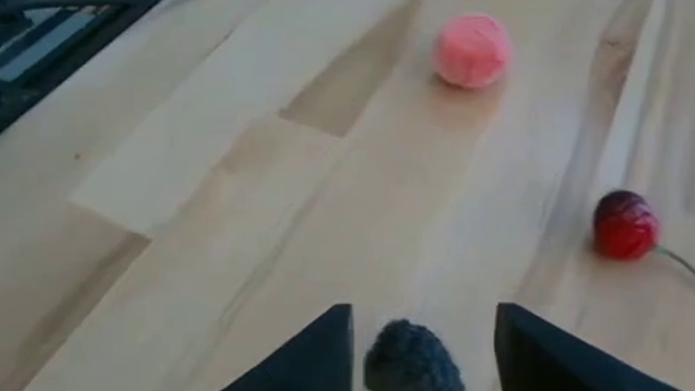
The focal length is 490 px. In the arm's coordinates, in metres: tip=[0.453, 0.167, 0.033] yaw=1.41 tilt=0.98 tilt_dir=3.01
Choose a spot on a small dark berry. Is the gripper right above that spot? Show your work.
Small dark berry: pixel (412, 367)
Where the gripper would land: (426, 357)
Offset right in the picture ≈ -0.004 m
Offset up in the picture ≈ -0.003 m
Picture right, in the arm's axes = (cos(yaw), sin(yaw)) = (cos(1.41), sin(1.41)) = (0.160, 0.987)
Picture up, in the arm's axes = (-sin(yaw), cos(yaw)) = (-0.987, 0.160)
Move = offset right * picture right + offset up * picture up = -0.004 * (0.160, 0.987) + (-0.003) * (-0.987, 0.160) = (0.002, -0.004) m
New position = tip + move = (0.453, 0.167) + (0.002, -0.004) = (0.455, 0.163) m
Distance to move = sqrt(0.002^2 + (-0.004)^2) = 0.004 m
Lined up (within 0.02 m)? 0.004 < 0.02, so yes
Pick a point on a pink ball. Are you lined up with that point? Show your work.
Pink ball: pixel (473, 48)
Where the gripper would land: (426, 357)
Offset right in the picture ≈ 0.023 m
Offset up in the picture ≈ 0.119 m
Picture right, in the arm's axes = (cos(yaw), sin(yaw)) = (cos(1.41), sin(1.41)) = (0.160, 0.987)
Picture up, in the arm's axes = (-sin(yaw), cos(yaw)) = (-0.987, 0.160)
Move = offset right * picture right + offset up * picture up = 0.023 * (0.160, 0.987) + 0.119 * (-0.987, 0.160) = (-0.114, 0.042) m
New position = tip + move = (0.453, 0.167) + (-0.114, 0.042) = (0.339, 0.209) m
Distance to move = sqrt((-0.114)^2 + 0.042^2) = 0.121 m
Lined up (within 0.02 m)? 0.121 >= 0.02, so no
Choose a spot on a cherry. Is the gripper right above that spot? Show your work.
Cherry: pixel (623, 226)
Where the gripper would land: (426, 357)
Offset right in the picture ≈ 0.063 m
Offset up in the picture ≈ 0.043 m
Picture right, in the arm's axes = (cos(yaw), sin(yaw)) = (cos(1.41), sin(1.41)) = (0.160, 0.987)
Picture up, in the arm's axes = (-sin(yaw), cos(yaw)) = (-0.987, 0.160)
Move = offset right * picture right + offset up * picture up = 0.063 * (0.160, 0.987) + 0.043 * (-0.987, 0.160) = (-0.032, 0.069) m
New position = tip + move = (0.453, 0.167) + (-0.032, 0.069) = (0.421, 0.236) m
Distance to move = sqrt((-0.032)^2 + 0.069^2) = 0.076 m
Lined up (within 0.02 m)? 0.076 >= 0.02, so no
